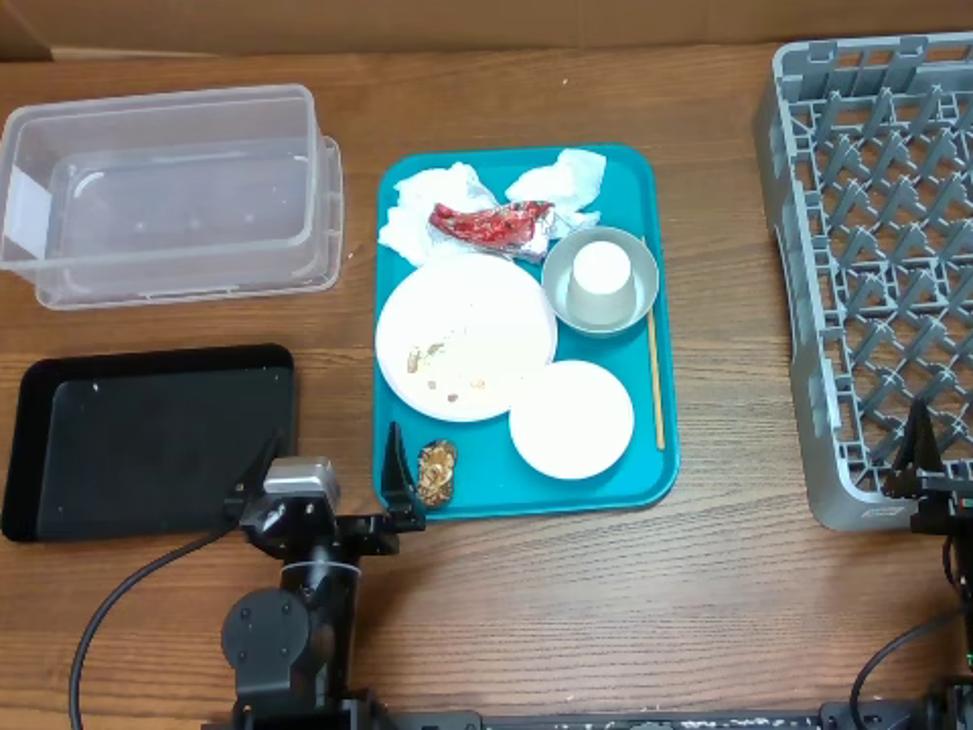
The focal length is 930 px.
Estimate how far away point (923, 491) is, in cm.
70.1
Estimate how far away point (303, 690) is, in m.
0.595
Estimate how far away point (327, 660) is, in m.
0.627
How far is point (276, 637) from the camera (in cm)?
58.5
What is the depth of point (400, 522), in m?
0.733
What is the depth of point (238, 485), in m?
0.705
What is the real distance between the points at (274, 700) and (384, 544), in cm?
16.2
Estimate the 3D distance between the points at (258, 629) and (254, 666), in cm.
2.2
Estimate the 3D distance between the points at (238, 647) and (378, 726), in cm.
15.4
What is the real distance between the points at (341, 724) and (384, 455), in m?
0.195
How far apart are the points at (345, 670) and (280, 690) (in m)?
0.094
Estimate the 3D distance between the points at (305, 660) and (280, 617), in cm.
3.1
